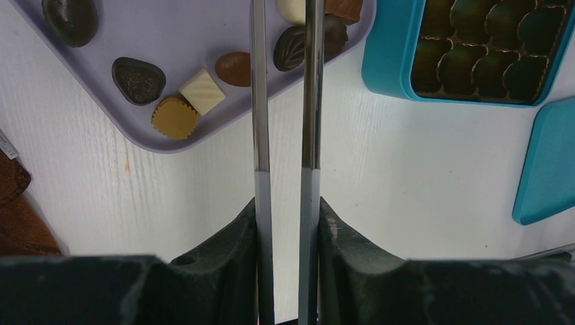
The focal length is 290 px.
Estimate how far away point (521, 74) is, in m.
0.275
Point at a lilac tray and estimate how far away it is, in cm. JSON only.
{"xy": [174, 34], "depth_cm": 20.2}
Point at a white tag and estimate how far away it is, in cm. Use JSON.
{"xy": [7, 148], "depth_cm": 18.7}
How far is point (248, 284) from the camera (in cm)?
8.2
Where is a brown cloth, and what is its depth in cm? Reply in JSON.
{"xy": [26, 240], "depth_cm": 20.2}
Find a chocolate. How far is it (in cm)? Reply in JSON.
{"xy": [138, 77], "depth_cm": 18.8}
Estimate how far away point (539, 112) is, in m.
0.378
